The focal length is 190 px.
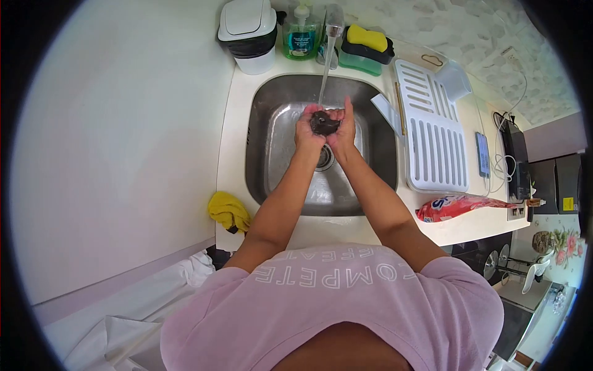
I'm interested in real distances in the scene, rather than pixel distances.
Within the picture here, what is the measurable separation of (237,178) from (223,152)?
7.9cm

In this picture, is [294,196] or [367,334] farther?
[294,196]

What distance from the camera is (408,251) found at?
0.781ft

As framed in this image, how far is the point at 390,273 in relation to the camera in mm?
186

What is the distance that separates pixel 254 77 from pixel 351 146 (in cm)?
31.6

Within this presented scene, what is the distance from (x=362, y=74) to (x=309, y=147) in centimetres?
31.2

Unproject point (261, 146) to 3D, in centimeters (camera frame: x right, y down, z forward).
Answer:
(-13.3, -16.4, 60.8)

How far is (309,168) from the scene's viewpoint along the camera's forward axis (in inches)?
15.04

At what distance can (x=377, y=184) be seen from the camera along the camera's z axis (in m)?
0.348

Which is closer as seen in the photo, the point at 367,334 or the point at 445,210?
the point at 367,334

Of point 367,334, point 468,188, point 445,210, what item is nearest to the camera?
point 367,334

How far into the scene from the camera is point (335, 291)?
181 mm

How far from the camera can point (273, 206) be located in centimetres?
35.9

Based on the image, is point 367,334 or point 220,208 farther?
point 220,208

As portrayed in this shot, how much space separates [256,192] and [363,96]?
45.5 cm

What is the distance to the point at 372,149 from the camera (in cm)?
59.7

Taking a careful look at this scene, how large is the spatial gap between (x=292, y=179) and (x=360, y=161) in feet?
0.479

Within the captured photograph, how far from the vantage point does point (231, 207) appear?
0.375 meters

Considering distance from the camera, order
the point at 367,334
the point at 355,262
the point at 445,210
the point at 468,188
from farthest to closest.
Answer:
the point at 468,188 > the point at 445,210 > the point at 355,262 > the point at 367,334

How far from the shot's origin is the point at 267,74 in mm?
428

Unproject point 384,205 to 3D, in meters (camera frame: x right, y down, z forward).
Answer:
(0.156, 0.017, 0.333)

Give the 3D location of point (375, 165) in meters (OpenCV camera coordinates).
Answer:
(0.245, -0.100, 0.595)

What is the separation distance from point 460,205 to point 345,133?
0.953 ft
